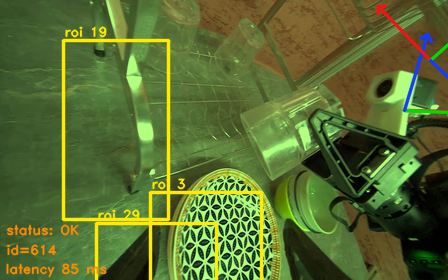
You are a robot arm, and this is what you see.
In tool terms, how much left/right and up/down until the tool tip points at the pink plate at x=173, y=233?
The offset is 0.062 m left and 0.105 m down.
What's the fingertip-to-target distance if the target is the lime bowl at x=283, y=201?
0.289 m, roughly.
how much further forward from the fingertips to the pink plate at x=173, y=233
About 0.070 m along the axis.
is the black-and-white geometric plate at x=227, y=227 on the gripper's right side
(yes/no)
Yes
